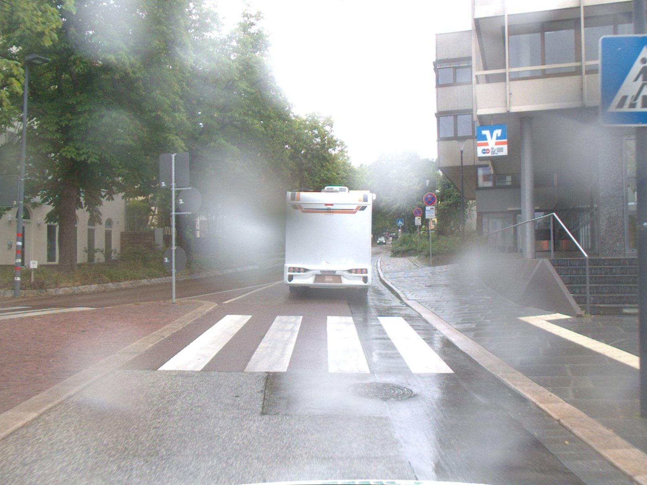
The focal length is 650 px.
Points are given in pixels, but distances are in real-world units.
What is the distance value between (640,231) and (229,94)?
665 inches

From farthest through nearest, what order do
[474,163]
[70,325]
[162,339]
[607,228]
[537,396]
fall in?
[474,163]
[607,228]
[70,325]
[162,339]
[537,396]

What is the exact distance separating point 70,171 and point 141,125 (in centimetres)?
327

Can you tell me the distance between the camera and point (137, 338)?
10.00m

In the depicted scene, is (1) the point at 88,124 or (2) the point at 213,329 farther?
(1) the point at 88,124

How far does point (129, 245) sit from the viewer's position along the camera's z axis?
3766cm

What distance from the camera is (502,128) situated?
22718mm

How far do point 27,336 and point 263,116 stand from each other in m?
19.7

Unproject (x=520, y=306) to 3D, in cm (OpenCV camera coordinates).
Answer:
(401, 124, 1319)

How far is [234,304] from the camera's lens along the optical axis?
50.9 feet

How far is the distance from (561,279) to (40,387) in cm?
952

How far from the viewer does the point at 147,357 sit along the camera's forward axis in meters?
8.53

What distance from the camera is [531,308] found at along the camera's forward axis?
12.8 metres

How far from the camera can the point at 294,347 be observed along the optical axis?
30.3ft

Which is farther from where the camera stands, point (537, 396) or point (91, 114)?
point (91, 114)

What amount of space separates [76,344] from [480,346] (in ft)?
18.9

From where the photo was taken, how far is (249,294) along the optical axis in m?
18.0

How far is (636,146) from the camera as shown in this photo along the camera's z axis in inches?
703

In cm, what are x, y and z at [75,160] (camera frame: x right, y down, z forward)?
(-838, -264, 2226)

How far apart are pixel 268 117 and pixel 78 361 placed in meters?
21.6

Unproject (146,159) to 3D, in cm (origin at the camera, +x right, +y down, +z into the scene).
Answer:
(-587, -264, 2180)

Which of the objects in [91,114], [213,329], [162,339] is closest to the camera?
[162,339]

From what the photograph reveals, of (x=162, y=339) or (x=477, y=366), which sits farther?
(x=162, y=339)
